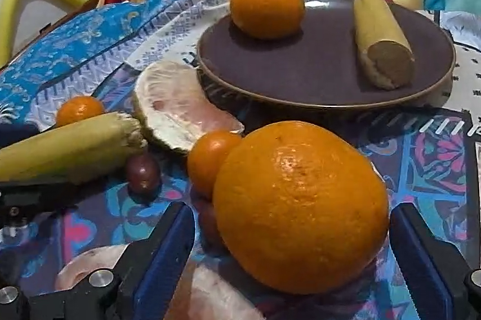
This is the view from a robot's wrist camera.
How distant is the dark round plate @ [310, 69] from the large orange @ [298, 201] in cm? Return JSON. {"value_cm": 15.9}
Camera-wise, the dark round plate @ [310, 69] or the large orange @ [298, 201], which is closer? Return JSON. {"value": "large orange"}
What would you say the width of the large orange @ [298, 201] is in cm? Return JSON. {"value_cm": 6.1}
